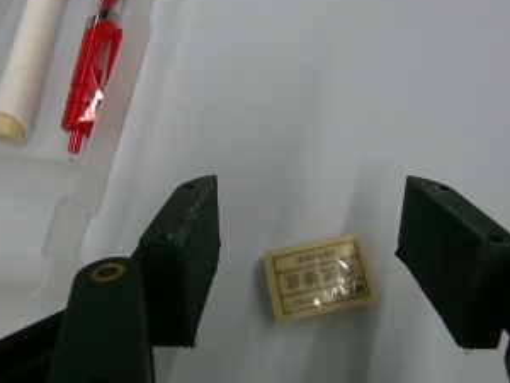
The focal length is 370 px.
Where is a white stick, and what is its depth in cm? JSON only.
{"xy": [14, 106], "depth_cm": 13.7}
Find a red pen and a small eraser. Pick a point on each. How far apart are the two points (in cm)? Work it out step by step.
Red pen: pixel (102, 33), depth ≈ 15.0 cm
Small eraser: pixel (320, 281), depth ≈ 12.2 cm
Difference across the image ≈ 12.7 cm
Depth difference = 15.0 - 12.2 = 2.8 cm
Total distance = sqrt(difference across the image^2 + depth difference^2) = sqrt(12.7^2 + 2.8^2) = 13.0 cm
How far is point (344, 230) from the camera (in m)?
0.13
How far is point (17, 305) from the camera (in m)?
0.13
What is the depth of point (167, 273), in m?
0.07
